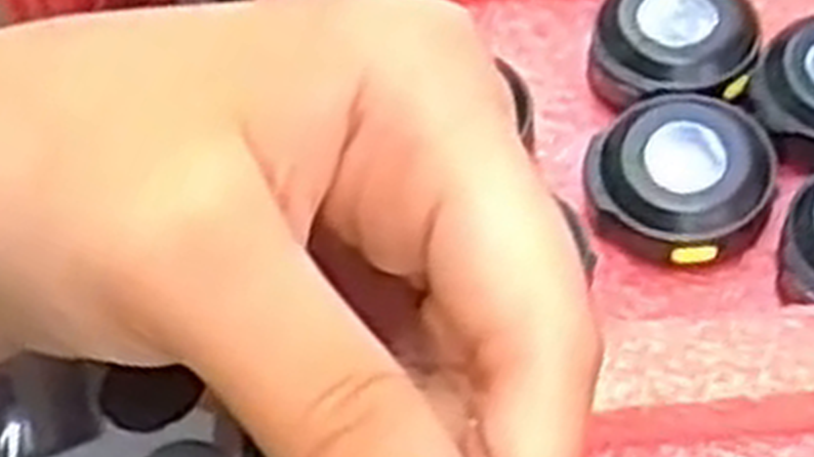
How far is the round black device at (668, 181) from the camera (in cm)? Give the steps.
Opposite edges: (582, 181), (776, 181)
Actual size: about 3.2 cm
Size in pixels = 776 - 582 = 194 px
Focal length: about 1540 px
Depth = focal length * actual size / size in pixels = 1540 * 3.2 / 194 = 25.4 cm
